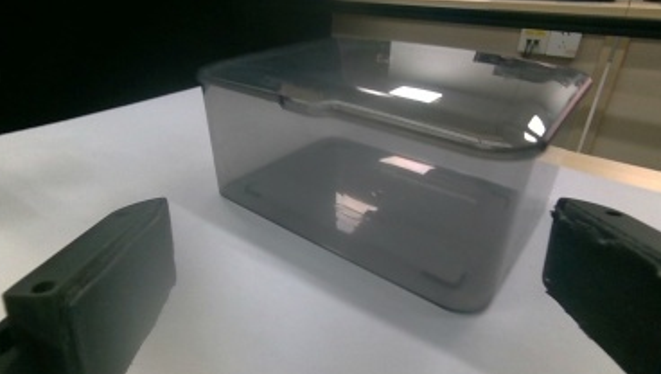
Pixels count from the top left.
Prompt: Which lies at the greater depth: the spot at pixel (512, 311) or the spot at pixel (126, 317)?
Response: The spot at pixel (512, 311)

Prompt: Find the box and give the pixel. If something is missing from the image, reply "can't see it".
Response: (383, 159)

